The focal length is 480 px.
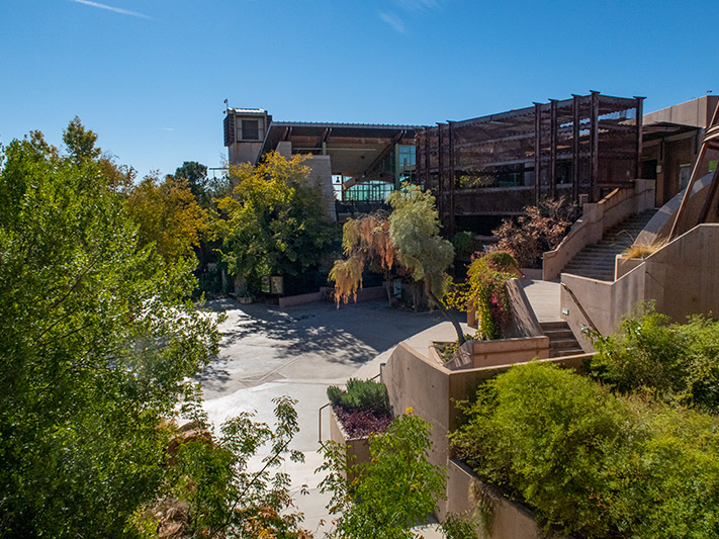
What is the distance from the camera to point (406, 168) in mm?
38185

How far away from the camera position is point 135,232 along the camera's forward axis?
6020 mm

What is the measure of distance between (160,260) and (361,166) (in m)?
37.6

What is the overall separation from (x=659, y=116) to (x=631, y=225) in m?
9.30

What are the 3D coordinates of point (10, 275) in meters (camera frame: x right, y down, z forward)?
(-3.06, 0.05, 4.14)

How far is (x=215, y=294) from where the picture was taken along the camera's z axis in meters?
31.6

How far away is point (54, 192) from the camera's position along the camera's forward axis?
17.5 ft

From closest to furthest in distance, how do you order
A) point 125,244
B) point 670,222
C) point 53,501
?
point 53,501
point 125,244
point 670,222

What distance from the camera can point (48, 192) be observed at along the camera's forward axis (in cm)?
529

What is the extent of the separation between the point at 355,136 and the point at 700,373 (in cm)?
3306

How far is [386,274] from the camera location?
79.6 feet

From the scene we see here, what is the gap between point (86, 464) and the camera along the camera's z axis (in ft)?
12.5

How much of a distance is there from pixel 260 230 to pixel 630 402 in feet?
76.9

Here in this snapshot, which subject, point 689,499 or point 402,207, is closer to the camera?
point 689,499

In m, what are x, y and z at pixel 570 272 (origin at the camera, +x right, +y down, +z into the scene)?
(7.46, 0.10, 17.11)

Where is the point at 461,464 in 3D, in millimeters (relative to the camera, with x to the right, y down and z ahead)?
(1426, 2728, 6741)

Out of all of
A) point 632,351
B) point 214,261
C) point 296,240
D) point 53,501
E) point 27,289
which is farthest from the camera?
point 214,261

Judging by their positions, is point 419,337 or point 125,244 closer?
point 125,244

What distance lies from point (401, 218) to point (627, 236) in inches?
342

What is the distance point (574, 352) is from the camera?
10703 millimetres

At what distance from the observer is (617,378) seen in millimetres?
6758

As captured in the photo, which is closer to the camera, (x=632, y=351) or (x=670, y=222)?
(x=632, y=351)

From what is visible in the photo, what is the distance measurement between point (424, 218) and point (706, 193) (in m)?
8.87
